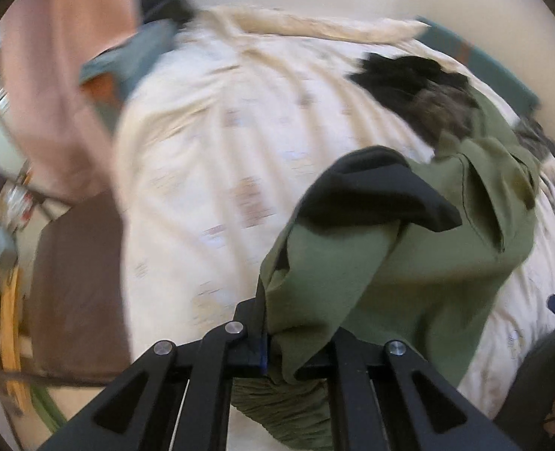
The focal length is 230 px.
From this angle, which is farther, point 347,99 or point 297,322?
point 347,99

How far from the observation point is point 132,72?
282mm

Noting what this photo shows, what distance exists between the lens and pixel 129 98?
0.287 metres

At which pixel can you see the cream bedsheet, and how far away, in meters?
[209,179], 0.311 meters

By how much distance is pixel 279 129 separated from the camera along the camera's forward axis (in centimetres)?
37.2

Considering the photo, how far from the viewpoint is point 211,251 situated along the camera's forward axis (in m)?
0.259

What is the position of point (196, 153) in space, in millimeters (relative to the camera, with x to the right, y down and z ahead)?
(-127, -112, 334)

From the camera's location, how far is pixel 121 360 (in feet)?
0.770

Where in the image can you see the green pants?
[418,280]

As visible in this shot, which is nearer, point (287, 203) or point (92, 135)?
point (287, 203)

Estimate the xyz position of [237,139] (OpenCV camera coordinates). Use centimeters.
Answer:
(-6.5, -14.0, 35.3)

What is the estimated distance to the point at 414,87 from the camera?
1.310 ft

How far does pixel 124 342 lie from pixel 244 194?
282 millimetres

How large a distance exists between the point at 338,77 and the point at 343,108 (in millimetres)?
142

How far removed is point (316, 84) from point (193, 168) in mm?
360

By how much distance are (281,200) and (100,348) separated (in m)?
0.364

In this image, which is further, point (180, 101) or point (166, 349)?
point (180, 101)

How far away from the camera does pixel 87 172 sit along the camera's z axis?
0.487 meters

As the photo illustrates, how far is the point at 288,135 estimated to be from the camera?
366 mm
